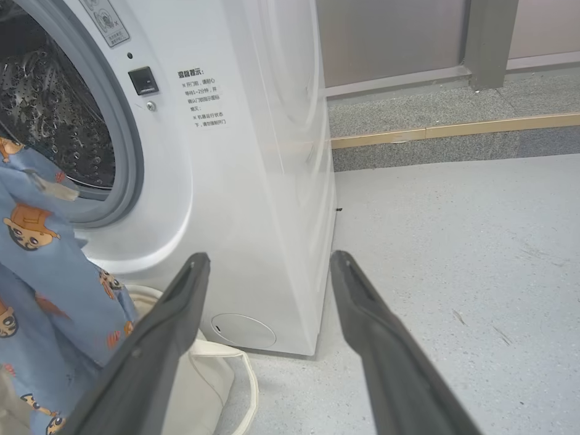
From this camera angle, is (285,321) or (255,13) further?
(285,321)

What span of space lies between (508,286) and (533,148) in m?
0.503

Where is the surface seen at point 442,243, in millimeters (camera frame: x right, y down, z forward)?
(343, 59, 706)

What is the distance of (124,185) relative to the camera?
35.7cm

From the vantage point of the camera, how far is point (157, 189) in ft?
1.170

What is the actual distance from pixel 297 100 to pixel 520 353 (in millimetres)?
527

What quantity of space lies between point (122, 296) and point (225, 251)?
0.135 meters

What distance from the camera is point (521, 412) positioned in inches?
17.03

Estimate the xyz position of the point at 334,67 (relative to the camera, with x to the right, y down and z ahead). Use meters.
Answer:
(0.156, -0.535, 1.086)

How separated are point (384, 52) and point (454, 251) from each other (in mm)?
730

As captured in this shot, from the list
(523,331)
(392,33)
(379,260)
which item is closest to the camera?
(523,331)

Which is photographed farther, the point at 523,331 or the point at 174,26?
the point at 523,331

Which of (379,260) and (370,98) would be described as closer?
(379,260)

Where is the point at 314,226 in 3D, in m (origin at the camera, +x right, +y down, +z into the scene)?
(0.039, 0.015, 0.517)

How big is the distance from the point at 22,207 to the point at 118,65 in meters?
0.158

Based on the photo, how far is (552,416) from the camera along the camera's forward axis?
42.2 centimetres

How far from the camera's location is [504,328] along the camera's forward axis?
53.3cm

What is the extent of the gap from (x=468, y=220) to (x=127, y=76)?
76.4 cm

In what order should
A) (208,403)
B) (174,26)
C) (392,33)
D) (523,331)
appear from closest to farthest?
(174,26) → (208,403) → (523,331) → (392,33)

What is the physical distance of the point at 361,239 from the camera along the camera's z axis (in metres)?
0.751

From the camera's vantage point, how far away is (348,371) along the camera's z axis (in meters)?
0.512

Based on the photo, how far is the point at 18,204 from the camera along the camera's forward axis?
256 millimetres

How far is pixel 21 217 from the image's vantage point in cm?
25.3
